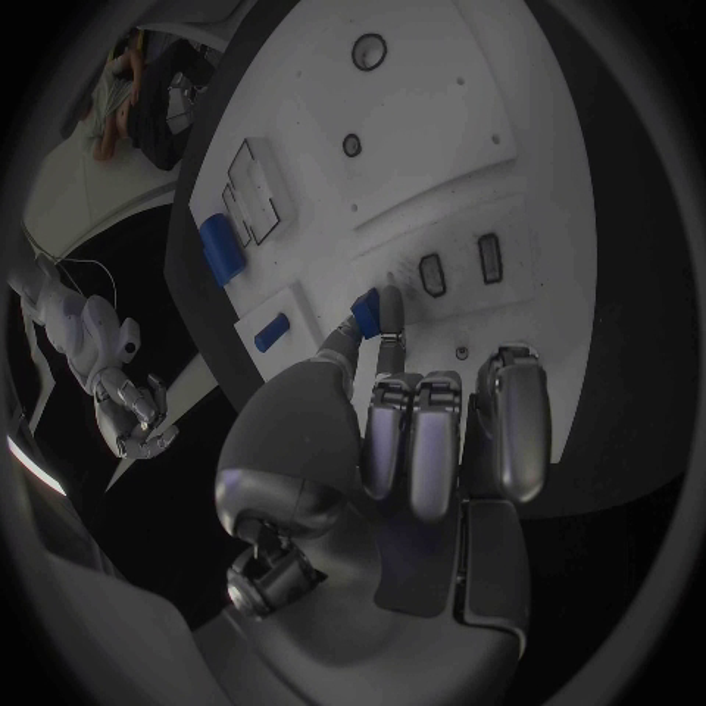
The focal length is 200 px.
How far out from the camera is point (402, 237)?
0.382 ft

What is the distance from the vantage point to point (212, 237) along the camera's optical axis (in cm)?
16.9

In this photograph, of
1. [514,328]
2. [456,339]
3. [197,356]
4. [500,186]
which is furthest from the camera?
[197,356]

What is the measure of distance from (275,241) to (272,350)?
11.1 centimetres

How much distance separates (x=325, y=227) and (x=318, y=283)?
0.043 m

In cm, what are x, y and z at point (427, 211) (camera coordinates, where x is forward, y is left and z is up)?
(10.8, -4.4, 7.2)

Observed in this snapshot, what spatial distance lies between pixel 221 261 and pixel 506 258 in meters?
0.254

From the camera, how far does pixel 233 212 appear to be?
16.4 centimetres

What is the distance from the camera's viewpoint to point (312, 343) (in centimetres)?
19.9

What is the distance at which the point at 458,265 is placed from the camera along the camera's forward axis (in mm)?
108

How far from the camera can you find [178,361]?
39.53 inches

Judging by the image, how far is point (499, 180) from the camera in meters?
0.079

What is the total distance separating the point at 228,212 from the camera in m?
0.179

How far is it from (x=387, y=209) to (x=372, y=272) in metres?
0.038

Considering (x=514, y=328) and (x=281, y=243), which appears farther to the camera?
(x=281, y=243)

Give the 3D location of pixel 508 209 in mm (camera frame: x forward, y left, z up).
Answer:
(79, -82, 63)

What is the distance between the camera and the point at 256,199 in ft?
0.453

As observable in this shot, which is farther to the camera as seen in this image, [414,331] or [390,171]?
[414,331]

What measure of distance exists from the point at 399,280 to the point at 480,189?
0.233ft

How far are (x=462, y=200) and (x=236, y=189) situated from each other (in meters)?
0.186

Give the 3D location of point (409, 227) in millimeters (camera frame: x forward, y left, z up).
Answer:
(118, -34, 66)

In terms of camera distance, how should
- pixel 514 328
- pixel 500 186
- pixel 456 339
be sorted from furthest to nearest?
pixel 456 339 → pixel 514 328 → pixel 500 186
